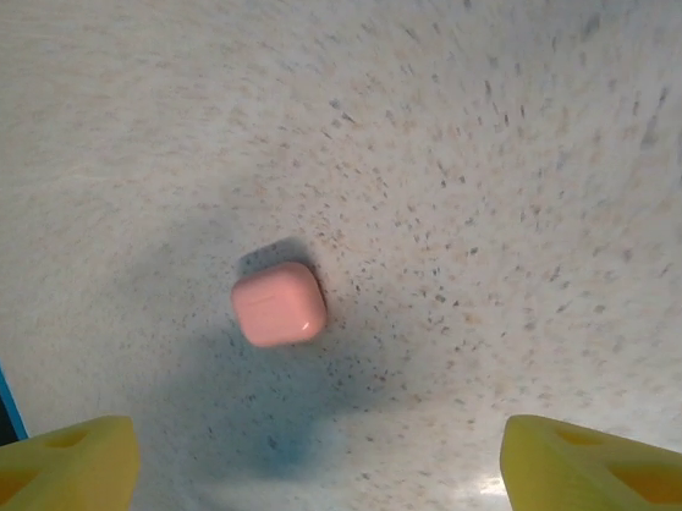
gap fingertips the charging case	164 millimetres
